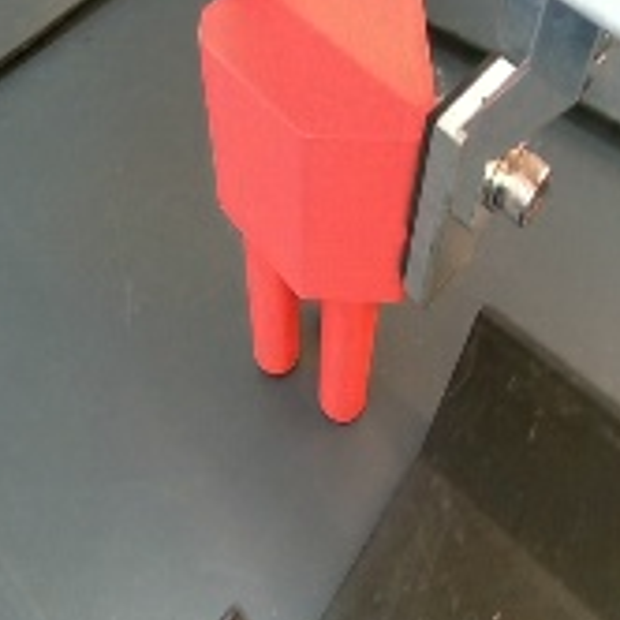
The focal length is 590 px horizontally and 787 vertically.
> In this picture, how far from the camera is the spot at (397, 390)?
A) 4 inches B) 8 inches
B
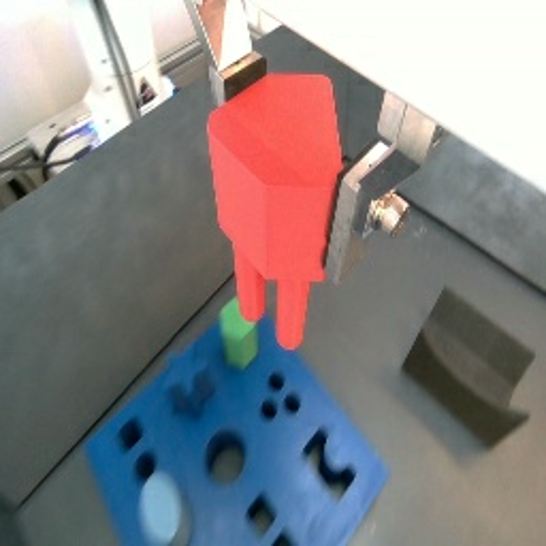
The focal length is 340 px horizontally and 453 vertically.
> In this picture, how far from the camera is the spot at (107, 154)?
A) 16 inches B) 8 inches C) 4 inches
A
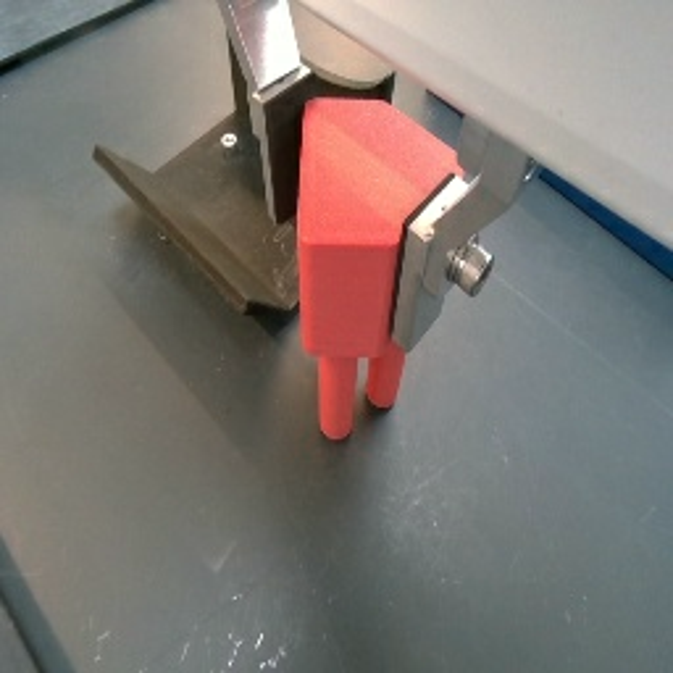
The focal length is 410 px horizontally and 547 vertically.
> In this picture, how far from the camera is the spot at (46, 608)?
A) 12 inches B) 22 inches C) 42 inches D) 6 inches
D
